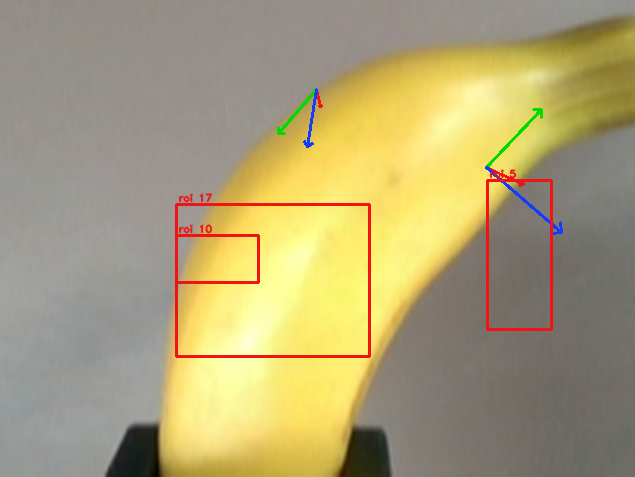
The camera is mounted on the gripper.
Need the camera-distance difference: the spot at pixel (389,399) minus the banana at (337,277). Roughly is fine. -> Roughly 0.20 m
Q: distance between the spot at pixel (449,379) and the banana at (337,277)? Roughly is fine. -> Roughly 0.21 m
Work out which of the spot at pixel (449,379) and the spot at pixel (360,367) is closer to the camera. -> The spot at pixel (360,367)
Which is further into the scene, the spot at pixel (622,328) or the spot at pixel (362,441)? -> The spot at pixel (622,328)
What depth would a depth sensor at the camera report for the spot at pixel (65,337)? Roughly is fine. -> Roughly 0.33 m
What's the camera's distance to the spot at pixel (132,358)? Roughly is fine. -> Roughly 0.33 m
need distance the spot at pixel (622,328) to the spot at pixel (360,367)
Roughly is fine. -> Roughly 0.21 m
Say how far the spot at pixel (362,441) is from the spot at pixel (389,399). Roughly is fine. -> Roughly 0.18 m
